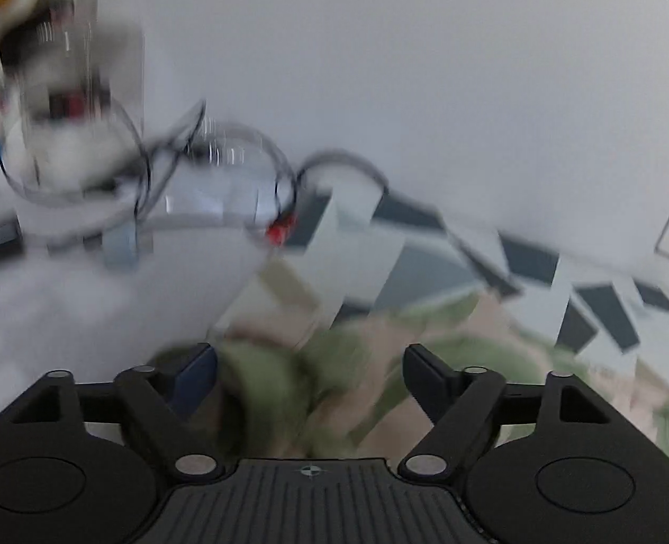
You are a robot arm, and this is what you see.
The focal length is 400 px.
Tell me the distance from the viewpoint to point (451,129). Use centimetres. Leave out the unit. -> 51.9
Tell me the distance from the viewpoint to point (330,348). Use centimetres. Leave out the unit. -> 29.5
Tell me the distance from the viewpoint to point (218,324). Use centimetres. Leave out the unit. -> 31.4
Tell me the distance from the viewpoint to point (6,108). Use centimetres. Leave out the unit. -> 39.9
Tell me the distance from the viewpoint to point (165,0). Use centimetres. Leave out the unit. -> 48.0
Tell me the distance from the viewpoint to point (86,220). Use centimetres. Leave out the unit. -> 38.2
